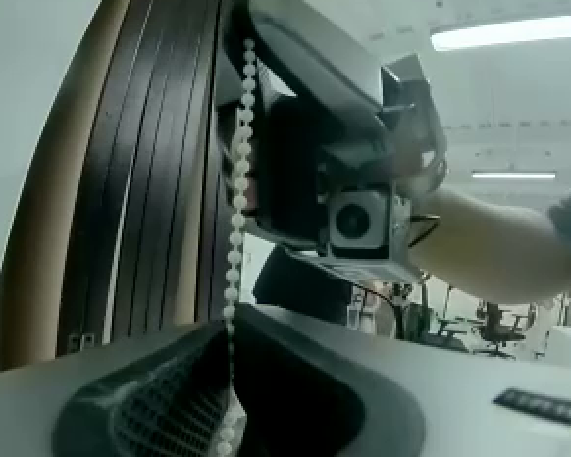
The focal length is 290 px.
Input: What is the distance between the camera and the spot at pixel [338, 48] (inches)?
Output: about 4.6 inches
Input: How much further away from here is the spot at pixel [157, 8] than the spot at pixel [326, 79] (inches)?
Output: about 8.4 inches
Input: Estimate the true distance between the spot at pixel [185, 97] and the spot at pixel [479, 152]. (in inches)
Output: about 179.5 inches
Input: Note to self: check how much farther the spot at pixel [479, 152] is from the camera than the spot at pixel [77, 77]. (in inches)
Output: about 141.2 inches
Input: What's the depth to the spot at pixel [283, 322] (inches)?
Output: about 4.0 inches
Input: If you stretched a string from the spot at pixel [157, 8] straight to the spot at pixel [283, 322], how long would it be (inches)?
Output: about 18.2 inches
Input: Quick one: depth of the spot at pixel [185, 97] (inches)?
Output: about 19.7 inches
